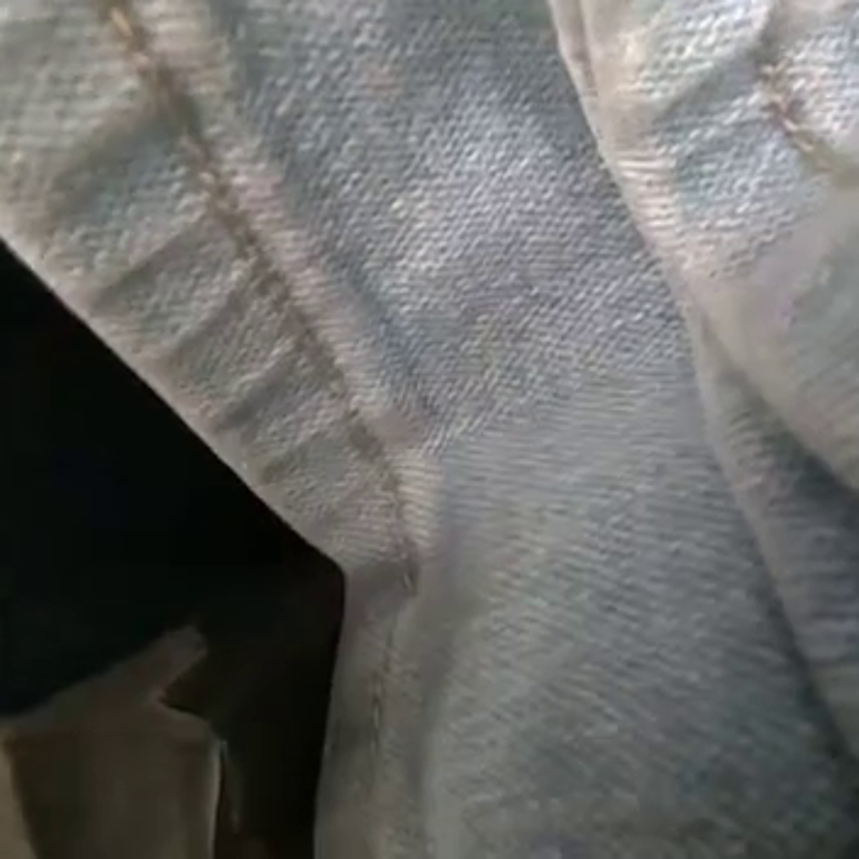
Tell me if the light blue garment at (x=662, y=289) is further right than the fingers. Yes
